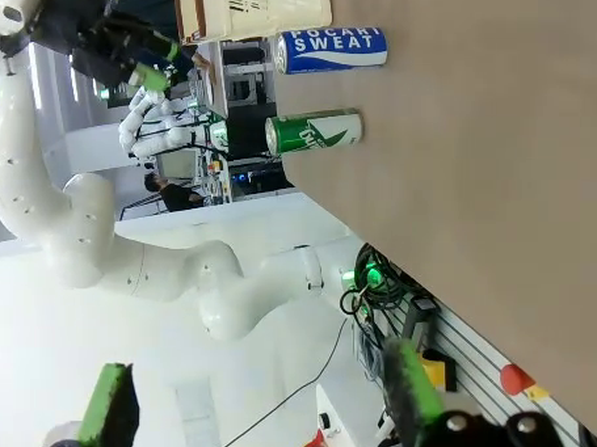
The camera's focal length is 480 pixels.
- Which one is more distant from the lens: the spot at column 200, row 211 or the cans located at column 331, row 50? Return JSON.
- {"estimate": "spot at column 200, row 211"}
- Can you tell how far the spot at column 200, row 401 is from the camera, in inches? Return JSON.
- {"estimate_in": 85.7}
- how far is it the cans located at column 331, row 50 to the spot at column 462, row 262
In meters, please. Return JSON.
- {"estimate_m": 0.285}
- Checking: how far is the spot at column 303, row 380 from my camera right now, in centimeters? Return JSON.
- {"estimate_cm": 233.8}
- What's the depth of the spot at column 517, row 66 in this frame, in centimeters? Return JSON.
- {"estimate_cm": 35.1}
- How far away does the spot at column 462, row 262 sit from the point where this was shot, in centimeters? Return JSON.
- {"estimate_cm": 48.9}
